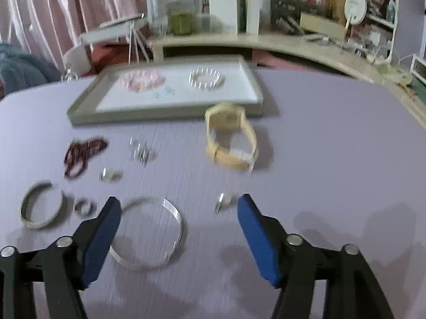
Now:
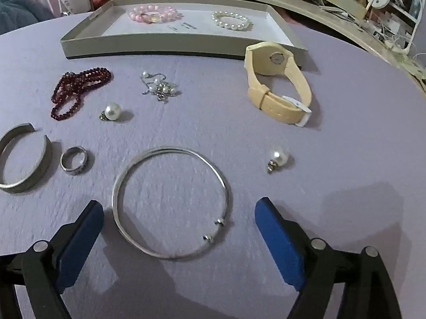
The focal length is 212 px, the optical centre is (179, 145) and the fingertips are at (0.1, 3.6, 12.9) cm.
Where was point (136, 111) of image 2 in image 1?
[124, 172]
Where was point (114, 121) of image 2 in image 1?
[109, 180]
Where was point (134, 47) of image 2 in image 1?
[124, 117]
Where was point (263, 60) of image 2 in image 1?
[220, 121]
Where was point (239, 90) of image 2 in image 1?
[201, 148]
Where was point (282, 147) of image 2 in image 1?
[229, 192]
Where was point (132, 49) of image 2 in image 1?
[123, 119]
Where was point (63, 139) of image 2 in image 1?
[74, 193]
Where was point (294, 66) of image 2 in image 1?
[245, 122]
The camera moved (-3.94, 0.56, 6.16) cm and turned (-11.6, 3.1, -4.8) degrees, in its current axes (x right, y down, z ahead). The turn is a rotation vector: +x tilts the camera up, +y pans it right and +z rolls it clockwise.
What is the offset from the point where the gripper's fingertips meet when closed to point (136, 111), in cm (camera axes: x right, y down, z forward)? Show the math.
Match in image 1: (124, 172)
Lens distortion: small
With the camera's turn undone = (124, 172) rotated by (11.6, -3.1, 4.8) degrees = (111, 124)
Disparity in x = 111 − 136 = -25 px
Pixels from centre = 111 − 179 = -68 px
Depth = (focal length × move right − pixels from centre × move ahead) ÷ disparity = (212 × (-3.94) − (-68) × 6.16) ÷ (-25) = (-835.28 − (-418.88)) ÷ (-25) = -416.4 ÷ (-25) = 16.7 cm
Right of the camera = (x − centre x) × depth ÷ focal length = (136 − 179) × 16.7 ÷ 212 = -3.4 cm
Down from the camera = (y − centre y) × depth ÷ focal length = (111 − 145) × 16.7 ÷ 212 = -2.7 cm
Offset = (right, down, depth) − fingertips = (-3.4, -2.7, 16.7) − (0.1, 3.6, 12.9) = (-3.5, -6.3, 3.8) cm
Would the fingertips close on that exact spot? no
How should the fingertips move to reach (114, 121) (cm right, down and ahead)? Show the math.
Match in image 1: (109, 180)
Lens distortion: too large to triangulate
Depth ≈ 16.2 cm
Right of the camera ≈ -5.2 cm
Down from the camera ≈ -1.9 cm
Offset = (right, down, depth) − fingertips = (-5.2, -1.9, 16.2) − (0.1, 3.6, 12.9) = (-5.3, -5.5, 3.3) cm
Would the fingertips close on that exact spot? no
